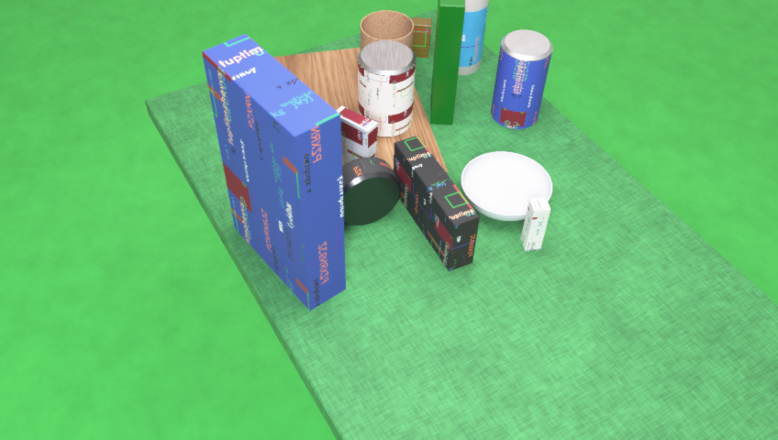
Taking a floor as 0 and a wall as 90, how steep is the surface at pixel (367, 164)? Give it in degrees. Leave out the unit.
7
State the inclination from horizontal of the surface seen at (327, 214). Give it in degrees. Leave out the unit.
90
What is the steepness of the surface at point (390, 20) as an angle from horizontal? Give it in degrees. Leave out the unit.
90
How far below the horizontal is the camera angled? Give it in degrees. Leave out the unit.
47
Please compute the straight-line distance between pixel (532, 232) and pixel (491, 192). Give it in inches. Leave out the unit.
4
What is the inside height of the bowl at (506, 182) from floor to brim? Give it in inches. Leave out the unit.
1
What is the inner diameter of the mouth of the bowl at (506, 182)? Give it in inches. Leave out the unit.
4
